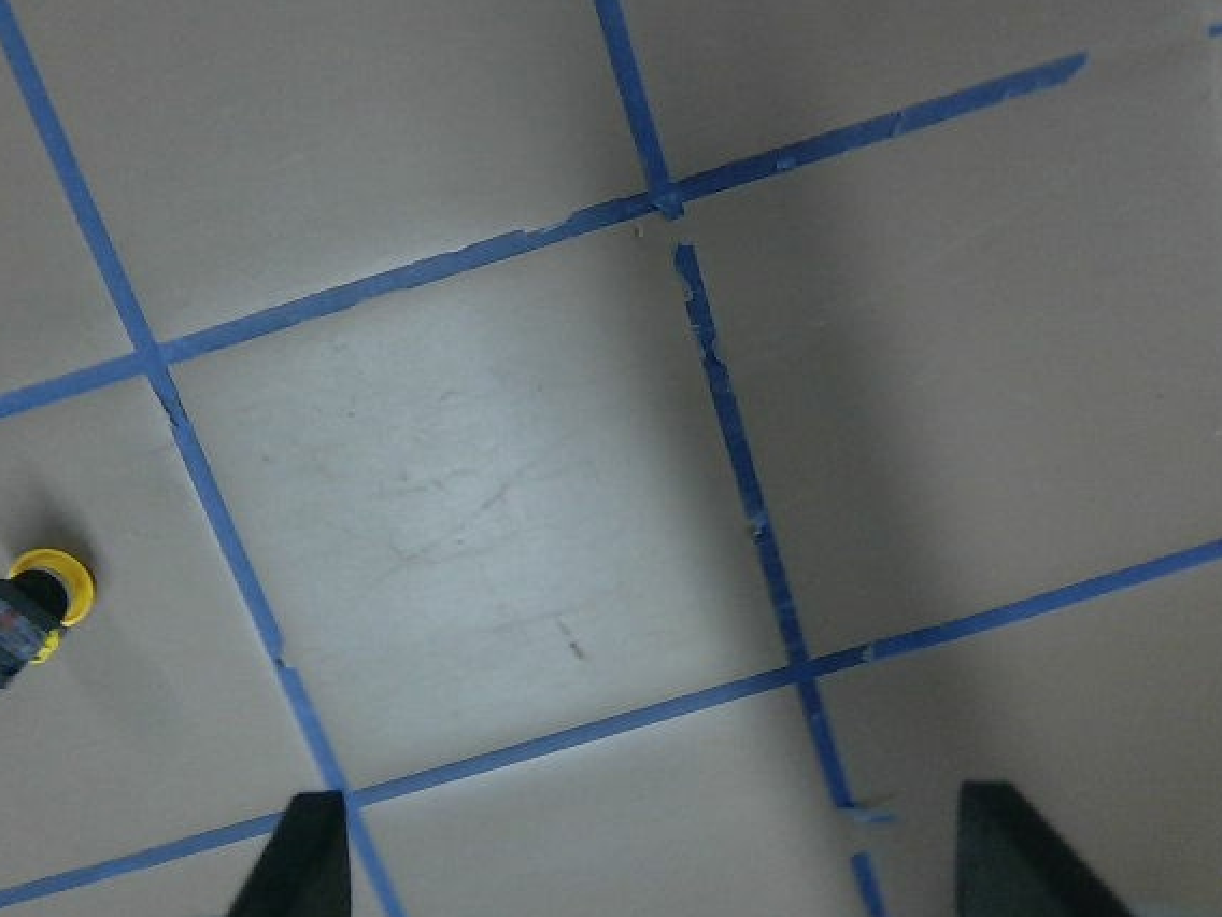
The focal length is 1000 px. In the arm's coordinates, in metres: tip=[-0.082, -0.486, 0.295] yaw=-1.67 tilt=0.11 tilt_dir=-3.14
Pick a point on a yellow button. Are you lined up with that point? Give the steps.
Yellow button: at (7, 618)
Spot straight below the gripper: (590, 423)
Error right in the image ≈ -0.246 m
Error up in the image ≈ -0.066 m
Image right, in the arm's axes = (cos(yaw), sin(yaw)) = (cos(-1.67), sin(-1.67)) = (-0.099, -0.995)
Image up, in the arm's axes = (-sin(yaw), cos(yaw)) = (0.995, -0.099)
Move = error right * image right + error up * image up = -0.246 * (-0.099, -0.995) + (-0.066) * (0.995, -0.099) = (-0.041, 0.251) m
Goal = tip + move = (-0.082, -0.486) + (-0.041, 0.251) = (-0.123, -0.235) m
Distance to move = sqrt((-0.041)^2 + 0.251^2) = 0.254 m
Lined up (within 0.02 m)? 0.254 >= 0.02, so no
